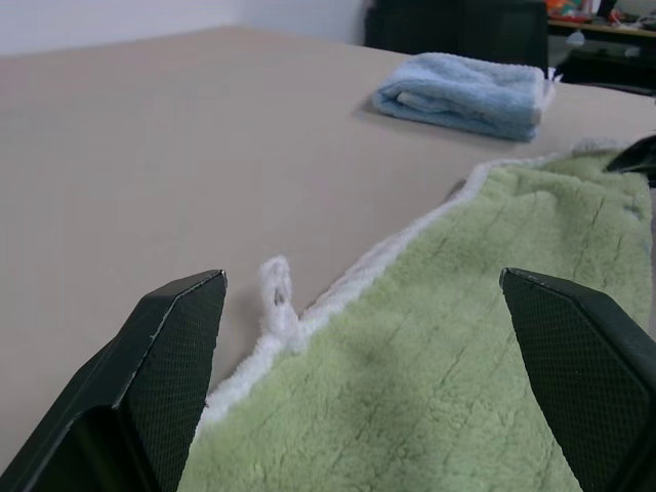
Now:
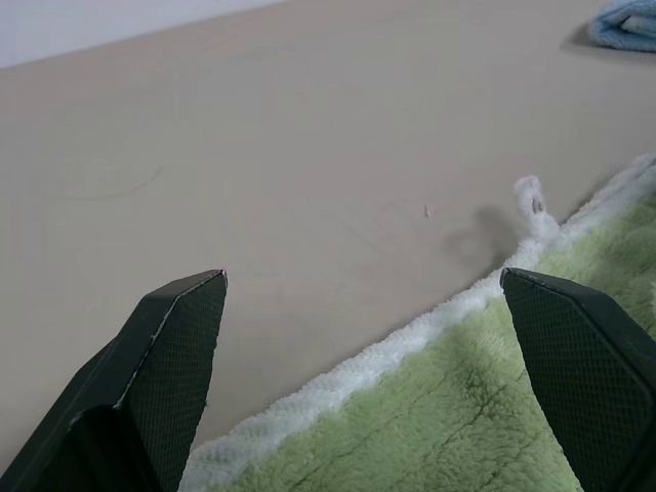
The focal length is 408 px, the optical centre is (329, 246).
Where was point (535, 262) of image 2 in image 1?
[268, 369]
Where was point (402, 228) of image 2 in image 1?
hidden
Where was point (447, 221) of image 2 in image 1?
hidden
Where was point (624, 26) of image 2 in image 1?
[399, 99]
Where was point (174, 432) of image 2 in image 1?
on the gripper
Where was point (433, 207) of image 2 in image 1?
hidden
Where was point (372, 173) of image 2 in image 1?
[131, 258]
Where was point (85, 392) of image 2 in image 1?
on the gripper
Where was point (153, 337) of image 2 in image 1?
on the gripper
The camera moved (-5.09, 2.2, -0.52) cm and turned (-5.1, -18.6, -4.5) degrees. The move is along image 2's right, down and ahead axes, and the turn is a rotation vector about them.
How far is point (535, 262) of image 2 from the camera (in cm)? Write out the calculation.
Match in image 1: (268, 369)
Lens distortion: small
Corrected for the turn = (268, 369) rotated by (5.1, 18.6, 4.5) degrees = (394, 330)
Parallax in x = 394 - 535 = -141 px
Pixels from centre = 394 - 329 = 65 px
Depth = (focal length * move right - pixels from centre * move ahead) / parallax = (408 * (-5.09) - 65 * (-0.52)) / (-141) = (-2076.72 - (-33.8)) / (-141) = -2042.92 / (-141) = 14.5 cm
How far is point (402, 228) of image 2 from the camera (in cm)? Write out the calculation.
Match in image 1: hidden, so can't triangulate
Depth by eye ≈ 18.1 cm
